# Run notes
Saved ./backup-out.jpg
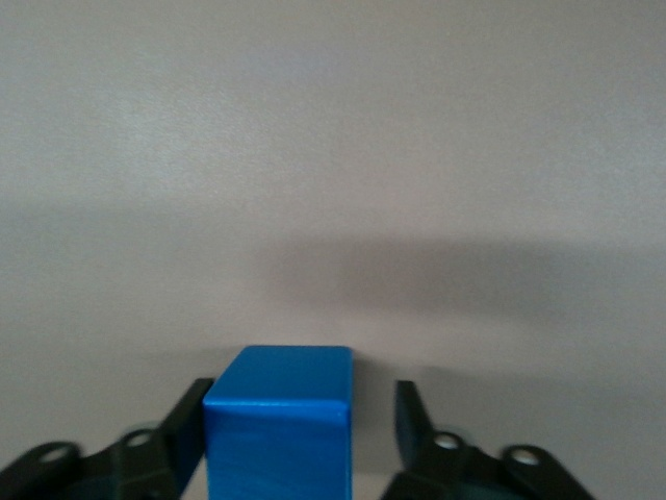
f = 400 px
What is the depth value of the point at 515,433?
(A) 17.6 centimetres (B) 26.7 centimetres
A

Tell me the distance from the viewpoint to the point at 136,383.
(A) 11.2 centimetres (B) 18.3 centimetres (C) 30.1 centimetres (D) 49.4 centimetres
B

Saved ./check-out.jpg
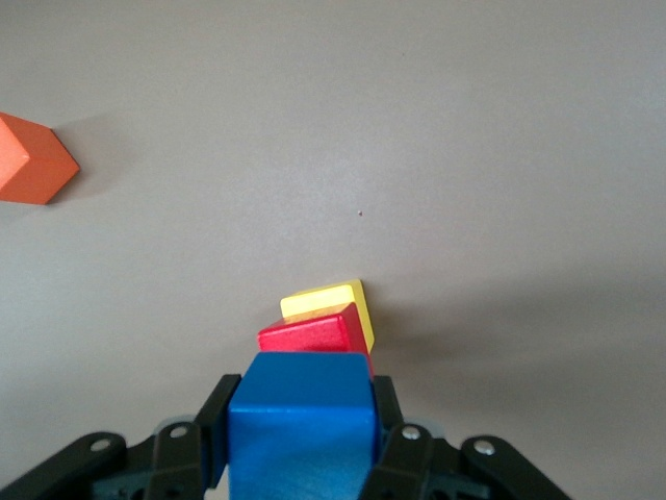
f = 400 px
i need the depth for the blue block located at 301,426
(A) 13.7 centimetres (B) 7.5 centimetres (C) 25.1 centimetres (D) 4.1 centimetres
A

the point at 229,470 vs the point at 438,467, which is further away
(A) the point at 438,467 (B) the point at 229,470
B

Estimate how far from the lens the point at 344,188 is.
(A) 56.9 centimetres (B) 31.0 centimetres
B

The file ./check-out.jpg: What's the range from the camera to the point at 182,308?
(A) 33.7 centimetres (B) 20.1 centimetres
A

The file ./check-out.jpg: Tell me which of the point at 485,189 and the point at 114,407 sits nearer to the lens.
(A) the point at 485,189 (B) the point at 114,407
A

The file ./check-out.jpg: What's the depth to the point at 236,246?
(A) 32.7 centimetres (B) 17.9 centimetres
A

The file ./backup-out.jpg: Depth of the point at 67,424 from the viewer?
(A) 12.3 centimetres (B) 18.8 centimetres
B

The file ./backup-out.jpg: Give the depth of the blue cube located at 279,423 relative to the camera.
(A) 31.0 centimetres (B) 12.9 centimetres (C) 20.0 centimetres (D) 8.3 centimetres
B

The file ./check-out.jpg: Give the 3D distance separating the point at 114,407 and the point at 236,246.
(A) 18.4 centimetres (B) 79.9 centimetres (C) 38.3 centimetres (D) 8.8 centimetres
A

